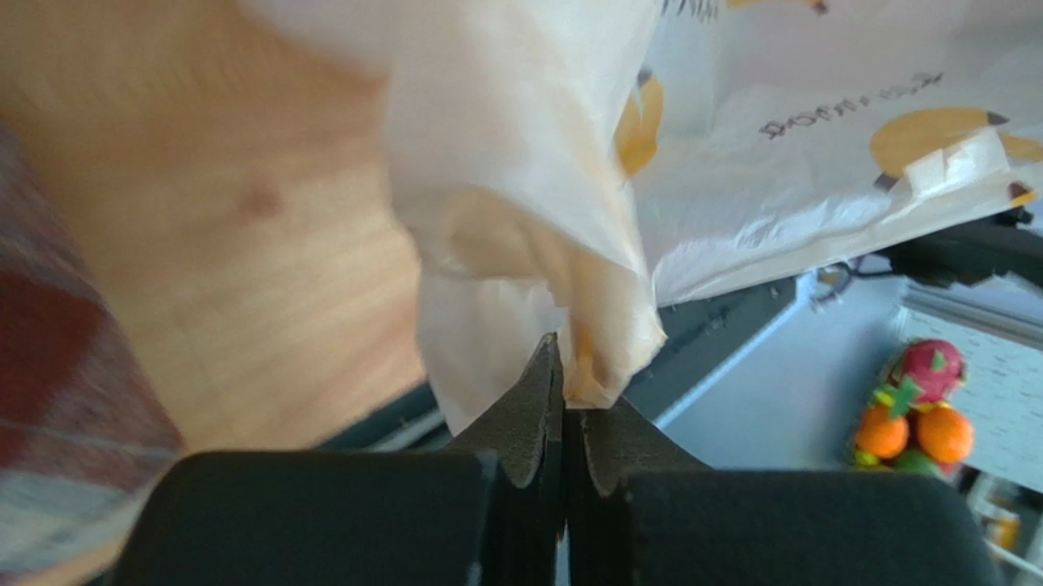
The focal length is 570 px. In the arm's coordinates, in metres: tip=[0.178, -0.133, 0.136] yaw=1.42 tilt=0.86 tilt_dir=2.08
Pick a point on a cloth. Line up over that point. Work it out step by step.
Cloth: pixel (87, 431)
Going straight down, the gripper lands at: (351, 224)
Gap right in the picture ≈ -0.102 m
Gap up in the picture ≈ -0.037 m
Picture right, in the arm's axes = (cos(yaw), sin(yaw)) = (cos(1.42), sin(1.42)) = (0.150, 0.989)
Picture up, in the arm's axes = (-sin(yaw), cos(yaw)) = (-0.989, 0.150)
Move = gap right × picture right + gap up × picture up = -0.102 × (0.150, 0.989) + (-0.037) × (-0.989, 0.150) = (0.021, -0.106) m
New position = tip + move = (0.178, -0.133) + (0.021, -0.106) = (0.199, -0.239) m
Distance to move = √(0.021² + (-0.106)²) = 0.108 m
Lined up already (within 0.02 m)? 0.108 ≥ 0.02, so no
